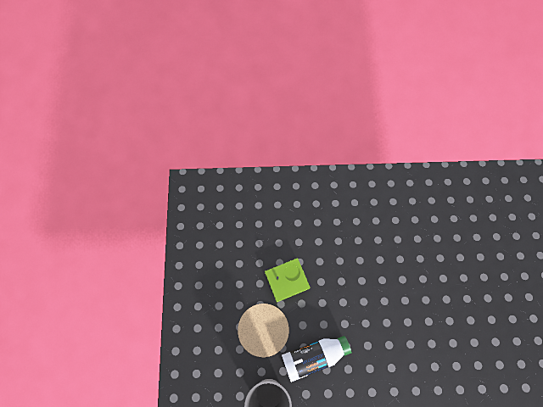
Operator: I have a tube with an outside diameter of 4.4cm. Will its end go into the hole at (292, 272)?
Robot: No
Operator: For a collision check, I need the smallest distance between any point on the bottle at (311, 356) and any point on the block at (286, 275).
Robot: 8.6cm
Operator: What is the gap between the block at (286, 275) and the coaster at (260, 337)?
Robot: 0.8cm
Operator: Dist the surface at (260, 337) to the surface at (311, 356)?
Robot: 10.0cm
